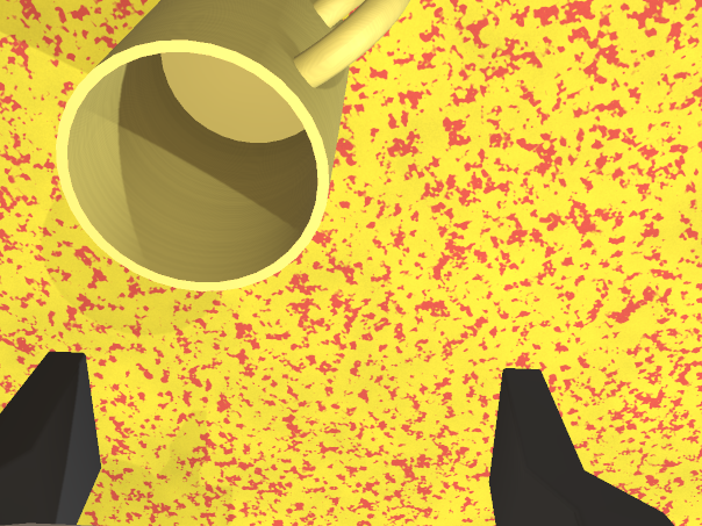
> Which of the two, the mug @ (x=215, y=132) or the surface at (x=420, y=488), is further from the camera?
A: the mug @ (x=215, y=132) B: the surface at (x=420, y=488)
B
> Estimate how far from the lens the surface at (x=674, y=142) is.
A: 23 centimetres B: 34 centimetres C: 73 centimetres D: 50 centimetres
B
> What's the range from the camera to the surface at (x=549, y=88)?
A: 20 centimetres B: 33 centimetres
B
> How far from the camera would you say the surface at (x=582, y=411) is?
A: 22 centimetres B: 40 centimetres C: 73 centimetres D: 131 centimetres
B
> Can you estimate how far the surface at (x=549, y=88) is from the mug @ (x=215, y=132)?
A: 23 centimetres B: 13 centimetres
B
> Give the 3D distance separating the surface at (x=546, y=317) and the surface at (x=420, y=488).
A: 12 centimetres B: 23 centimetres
A
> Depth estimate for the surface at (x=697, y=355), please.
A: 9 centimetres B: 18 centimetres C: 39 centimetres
C
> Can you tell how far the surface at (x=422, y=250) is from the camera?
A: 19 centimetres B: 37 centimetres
B
